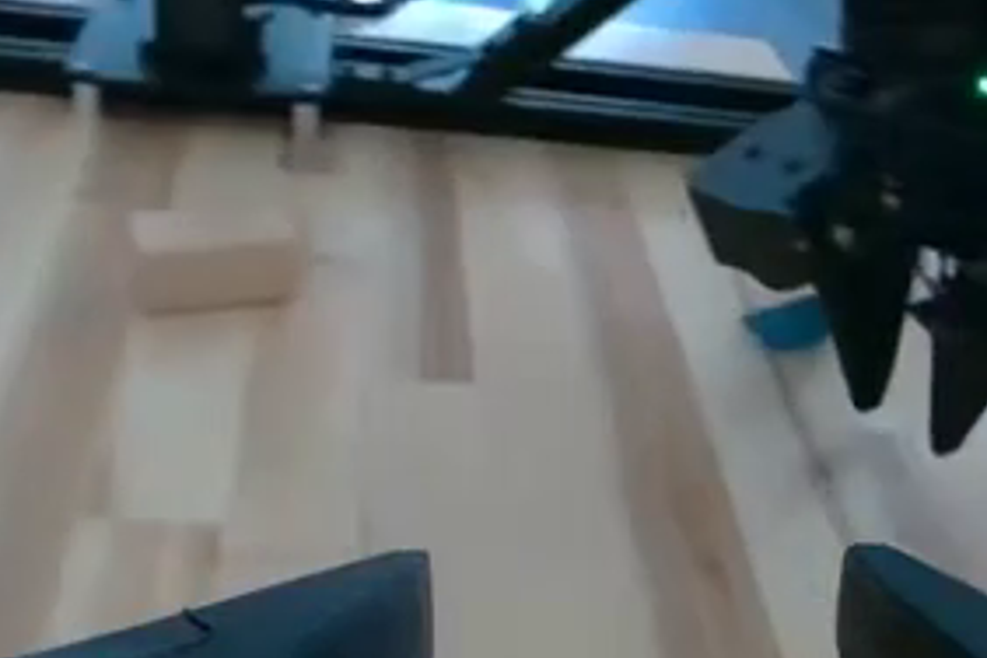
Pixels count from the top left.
- Which would survive longer if the image were gradually cropped from the left: the darker blue block near x=789, y=320 or the tan wooden block near x=211, y=264?
- the darker blue block
- If I exchange the positions of the darker blue block near x=789, y=320 and the tan wooden block near x=211, y=264, which way does the tan wooden block near x=211, y=264 travel in this photo, right or left?
- right
